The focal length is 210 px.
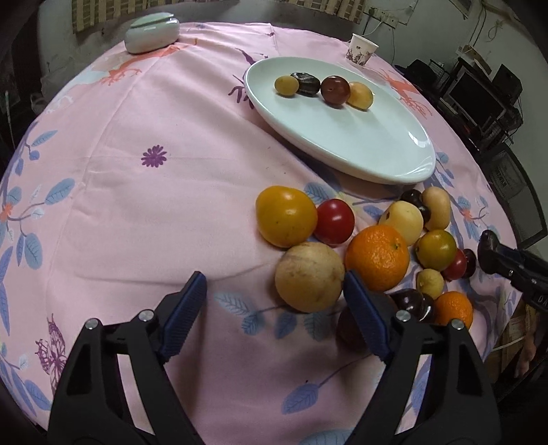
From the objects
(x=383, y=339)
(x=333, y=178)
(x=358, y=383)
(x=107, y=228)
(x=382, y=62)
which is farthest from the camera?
(x=382, y=62)

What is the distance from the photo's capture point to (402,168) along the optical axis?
0.21 m

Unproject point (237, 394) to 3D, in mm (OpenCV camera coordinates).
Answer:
(-21, 103, 89)

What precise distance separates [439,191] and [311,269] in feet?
0.52

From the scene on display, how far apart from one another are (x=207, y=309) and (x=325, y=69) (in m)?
0.36

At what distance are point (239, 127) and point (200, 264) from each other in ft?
0.44

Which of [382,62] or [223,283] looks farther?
[382,62]

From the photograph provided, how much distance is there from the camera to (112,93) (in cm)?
19.8

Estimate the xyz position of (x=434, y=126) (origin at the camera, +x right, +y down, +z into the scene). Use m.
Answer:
(0.334, -0.190, 0.314)

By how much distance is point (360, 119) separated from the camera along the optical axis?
0.794ft

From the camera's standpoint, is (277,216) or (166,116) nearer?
(277,216)

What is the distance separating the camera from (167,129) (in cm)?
17.8

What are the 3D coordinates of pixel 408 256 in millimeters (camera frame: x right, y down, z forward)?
(91, 26, 119)

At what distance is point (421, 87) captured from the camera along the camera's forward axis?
830 mm

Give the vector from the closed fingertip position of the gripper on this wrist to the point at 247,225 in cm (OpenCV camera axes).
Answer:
(-1.8, -2.9, 1.4)

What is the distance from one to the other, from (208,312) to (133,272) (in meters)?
0.06

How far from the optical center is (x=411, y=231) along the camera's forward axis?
13.8 cm

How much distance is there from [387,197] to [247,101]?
0.610 ft

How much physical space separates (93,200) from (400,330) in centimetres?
21.9

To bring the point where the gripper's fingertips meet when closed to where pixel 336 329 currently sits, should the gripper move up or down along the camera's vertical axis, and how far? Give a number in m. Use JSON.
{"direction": "down", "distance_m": 0.038}

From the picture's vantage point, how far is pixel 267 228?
125 millimetres

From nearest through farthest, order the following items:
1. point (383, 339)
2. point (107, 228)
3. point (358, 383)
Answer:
point (383, 339), point (358, 383), point (107, 228)

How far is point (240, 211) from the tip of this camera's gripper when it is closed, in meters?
0.05

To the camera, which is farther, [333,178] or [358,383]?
[333,178]

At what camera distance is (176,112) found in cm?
19.2

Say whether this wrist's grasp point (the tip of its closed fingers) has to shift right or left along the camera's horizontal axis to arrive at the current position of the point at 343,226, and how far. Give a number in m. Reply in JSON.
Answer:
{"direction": "right", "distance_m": 0.046}

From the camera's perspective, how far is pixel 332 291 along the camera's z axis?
10.6 centimetres
